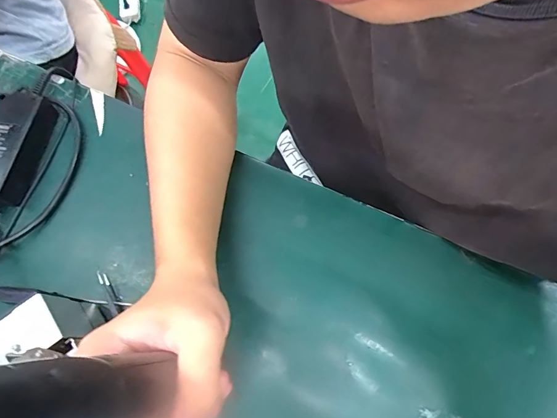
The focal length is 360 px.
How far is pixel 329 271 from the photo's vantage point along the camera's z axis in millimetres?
336

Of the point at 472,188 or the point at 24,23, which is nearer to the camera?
the point at 472,188

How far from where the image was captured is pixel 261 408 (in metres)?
0.29

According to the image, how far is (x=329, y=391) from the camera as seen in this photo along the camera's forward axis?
0.29m

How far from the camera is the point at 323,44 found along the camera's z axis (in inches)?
11.22

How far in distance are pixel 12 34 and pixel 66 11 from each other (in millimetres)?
155

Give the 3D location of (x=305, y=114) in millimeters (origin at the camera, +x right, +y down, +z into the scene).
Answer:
(27, -93, 355)

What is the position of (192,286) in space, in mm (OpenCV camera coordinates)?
(-55, 50, 229)

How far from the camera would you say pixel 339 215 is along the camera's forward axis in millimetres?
351

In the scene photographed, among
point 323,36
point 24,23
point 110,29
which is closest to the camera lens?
point 323,36

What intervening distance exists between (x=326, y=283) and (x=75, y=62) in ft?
2.39

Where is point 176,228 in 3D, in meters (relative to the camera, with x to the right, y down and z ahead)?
(-0.076, 0.015, 0.265)

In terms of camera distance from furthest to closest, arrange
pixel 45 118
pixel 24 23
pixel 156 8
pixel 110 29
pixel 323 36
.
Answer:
1. pixel 156 8
2. pixel 110 29
3. pixel 24 23
4. pixel 45 118
5. pixel 323 36

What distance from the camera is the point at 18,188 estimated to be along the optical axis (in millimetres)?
358

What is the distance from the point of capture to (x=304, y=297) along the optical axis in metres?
0.33

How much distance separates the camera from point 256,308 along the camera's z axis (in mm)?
323

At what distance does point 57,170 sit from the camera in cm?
37.5

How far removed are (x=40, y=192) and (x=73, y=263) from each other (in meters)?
0.09

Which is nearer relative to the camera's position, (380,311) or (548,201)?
(548,201)

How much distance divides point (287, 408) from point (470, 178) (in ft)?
0.74

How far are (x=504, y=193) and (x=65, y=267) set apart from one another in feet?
1.21

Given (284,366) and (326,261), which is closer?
(284,366)

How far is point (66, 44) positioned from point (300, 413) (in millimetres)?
802
